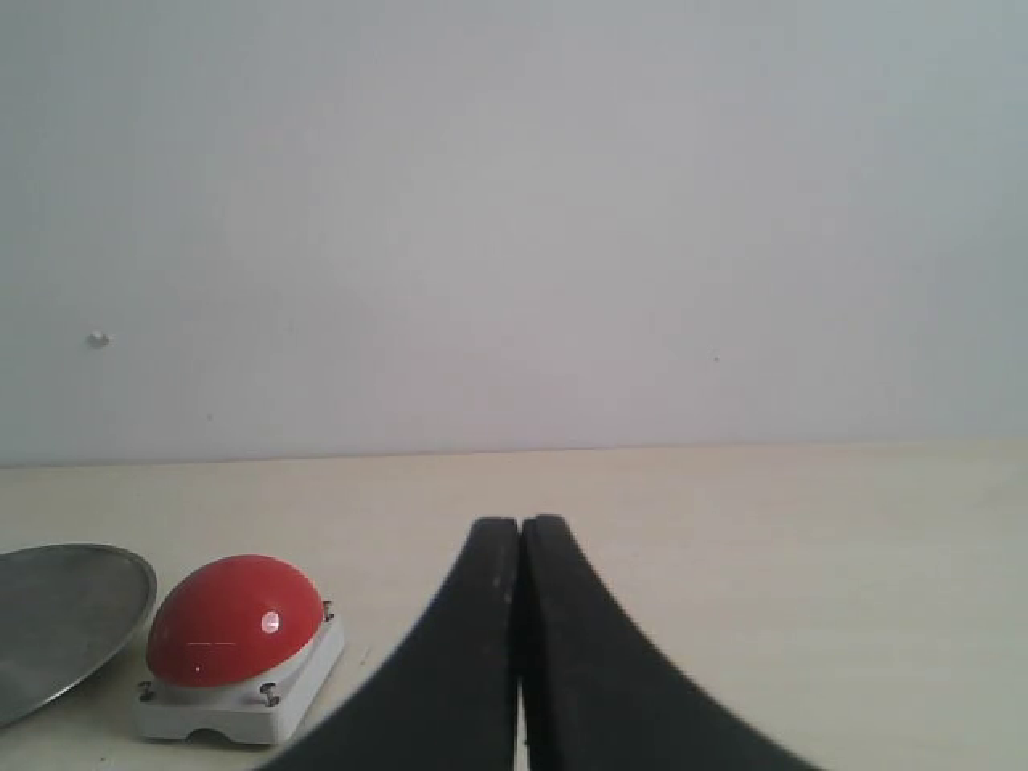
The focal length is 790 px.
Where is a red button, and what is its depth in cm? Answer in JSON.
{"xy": [235, 635], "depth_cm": 39.8}
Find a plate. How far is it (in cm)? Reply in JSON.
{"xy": [65, 619], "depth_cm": 51.0}
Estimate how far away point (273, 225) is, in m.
0.657
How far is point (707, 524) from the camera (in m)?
0.570
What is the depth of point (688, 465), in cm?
66.3
